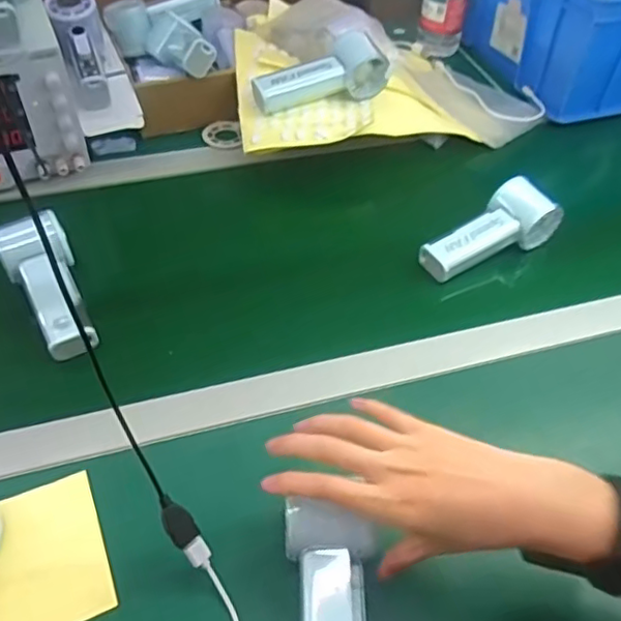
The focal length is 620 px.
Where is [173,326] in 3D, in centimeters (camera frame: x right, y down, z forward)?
(-19.6, 2.3, 88.5)

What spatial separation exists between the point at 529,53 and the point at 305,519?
724 millimetres

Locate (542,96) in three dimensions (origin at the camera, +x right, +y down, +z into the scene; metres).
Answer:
(0.316, -0.291, 0.842)

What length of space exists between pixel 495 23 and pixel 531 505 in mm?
800

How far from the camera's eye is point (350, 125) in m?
0.686

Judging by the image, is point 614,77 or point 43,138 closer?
point 43,138

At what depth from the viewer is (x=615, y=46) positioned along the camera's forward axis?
0.763 metres

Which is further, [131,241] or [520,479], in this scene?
[131,241]

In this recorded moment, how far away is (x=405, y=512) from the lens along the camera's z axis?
36.1cm

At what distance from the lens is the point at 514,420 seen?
1.704ft

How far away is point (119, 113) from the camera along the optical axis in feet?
2.325

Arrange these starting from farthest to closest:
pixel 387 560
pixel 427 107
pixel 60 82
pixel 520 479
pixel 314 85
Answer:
pixel 427 107 > pixel 314 85 > pixel 60 82 > pixel 387 560 > pixel 520 479

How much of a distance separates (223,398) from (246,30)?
0.566 metres

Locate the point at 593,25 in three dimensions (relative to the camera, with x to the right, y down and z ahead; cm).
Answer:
(33.9, -34.1, 74.1)

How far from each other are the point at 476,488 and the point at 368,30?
0.584 meters

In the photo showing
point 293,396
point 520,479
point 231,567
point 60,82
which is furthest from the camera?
point 60,82

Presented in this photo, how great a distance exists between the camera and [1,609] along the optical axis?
0.409 m

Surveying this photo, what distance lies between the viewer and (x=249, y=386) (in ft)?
1.722

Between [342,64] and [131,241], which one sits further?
[131,241]

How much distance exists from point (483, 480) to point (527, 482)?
24 millimetres

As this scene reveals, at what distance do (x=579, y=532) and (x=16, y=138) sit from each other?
64.1 cm

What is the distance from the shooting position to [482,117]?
0.810 m

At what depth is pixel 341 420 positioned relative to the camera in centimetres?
40.2
